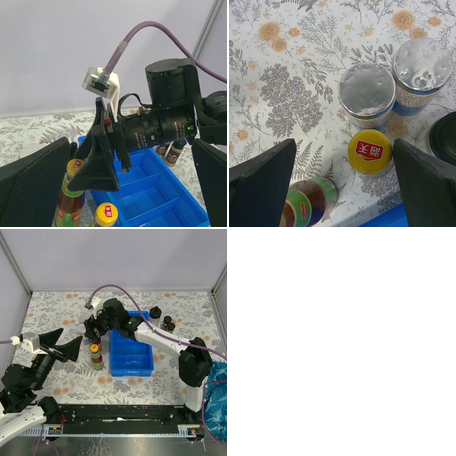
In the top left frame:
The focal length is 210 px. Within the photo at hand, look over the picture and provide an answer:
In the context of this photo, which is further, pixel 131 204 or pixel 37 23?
pixel 37 23

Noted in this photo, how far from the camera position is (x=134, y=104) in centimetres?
99.5

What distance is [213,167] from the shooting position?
0.104 meters

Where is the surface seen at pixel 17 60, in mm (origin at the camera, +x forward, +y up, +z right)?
(656, 158, -285)

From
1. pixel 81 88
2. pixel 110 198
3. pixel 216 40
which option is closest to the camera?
pixel 110 198

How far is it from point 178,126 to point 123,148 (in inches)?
3.27

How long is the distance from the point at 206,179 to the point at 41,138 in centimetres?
63.2

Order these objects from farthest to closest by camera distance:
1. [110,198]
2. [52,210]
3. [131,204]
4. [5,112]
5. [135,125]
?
1. [5,112]
2. [131,204]
3. [110,198]
4. [135,125]
5. [52,210]

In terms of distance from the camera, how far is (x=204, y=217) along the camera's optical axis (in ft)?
1.497

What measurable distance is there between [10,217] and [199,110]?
0.250 metres

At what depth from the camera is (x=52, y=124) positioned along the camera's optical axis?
749mm

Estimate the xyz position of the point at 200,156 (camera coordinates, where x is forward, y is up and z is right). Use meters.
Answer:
(0.124, -0.027, 0.054)

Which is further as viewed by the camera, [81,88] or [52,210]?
[81,88]

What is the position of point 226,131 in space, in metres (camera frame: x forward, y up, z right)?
(0.260, -0.023, 0.148)

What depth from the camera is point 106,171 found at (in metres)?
0.292

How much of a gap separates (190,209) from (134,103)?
1.903 feet

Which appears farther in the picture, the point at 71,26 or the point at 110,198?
the point at 71,26

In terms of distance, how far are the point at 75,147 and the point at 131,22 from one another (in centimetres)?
50.2

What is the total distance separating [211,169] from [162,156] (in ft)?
2.060

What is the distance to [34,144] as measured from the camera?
2.140 feet

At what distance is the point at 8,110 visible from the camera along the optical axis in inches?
28.98

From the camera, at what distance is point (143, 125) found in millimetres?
297

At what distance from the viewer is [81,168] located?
29.6 centimetres
